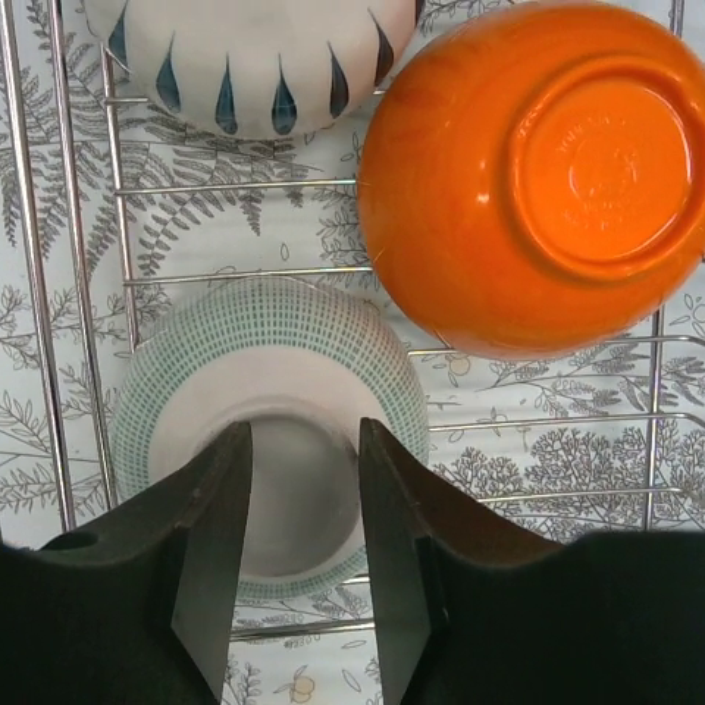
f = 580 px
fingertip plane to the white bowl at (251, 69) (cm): 6.8
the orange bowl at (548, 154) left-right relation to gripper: right
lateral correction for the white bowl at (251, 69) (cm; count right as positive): -1.3
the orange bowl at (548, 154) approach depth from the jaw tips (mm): 50
